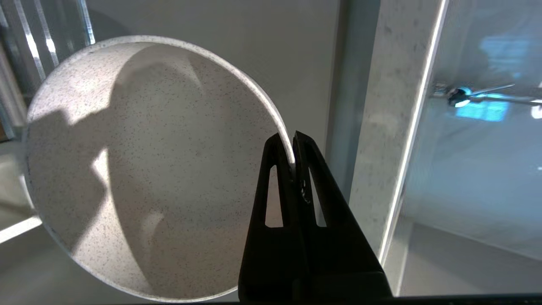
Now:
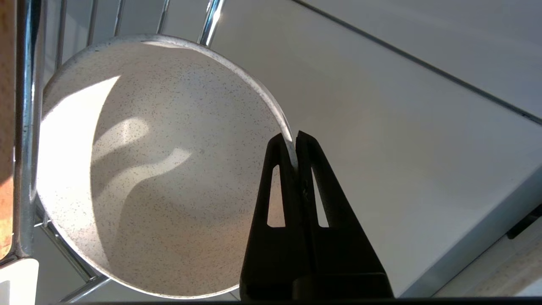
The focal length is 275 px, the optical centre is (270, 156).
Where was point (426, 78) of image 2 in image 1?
out of view
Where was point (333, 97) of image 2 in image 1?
[205, 13]
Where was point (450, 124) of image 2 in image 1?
out of view
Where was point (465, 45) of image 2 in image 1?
out of view
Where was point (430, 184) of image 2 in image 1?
[284, 32]
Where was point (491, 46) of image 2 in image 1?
out of view
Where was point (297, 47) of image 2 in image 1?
out of view
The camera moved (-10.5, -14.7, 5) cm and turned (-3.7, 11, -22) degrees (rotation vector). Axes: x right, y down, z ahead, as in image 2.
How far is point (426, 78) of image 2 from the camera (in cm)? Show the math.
Match in image 1: out of view, so can't triangulate
Estimated depth ≈ 18.1 cm
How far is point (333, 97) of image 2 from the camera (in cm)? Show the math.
Match in image 1: (205, 13)
Lens distortion: small
With the camera's turn undone = (205, 13) rotated by (3.7, -11, 22) degrees = (213, -43)
Disparity in y = -43 - 97 = -140 px
Pixels from centre = -43 - 156 = -199 px
Depth = (focal length * move down - pixels from centre * move ahead) / disparity = (275 * (-14.7) - (-199) * 5) / (-140) = (-4042.5 - (-995)) / (-140) = -3047.5 / (-140) = 21.8 cm
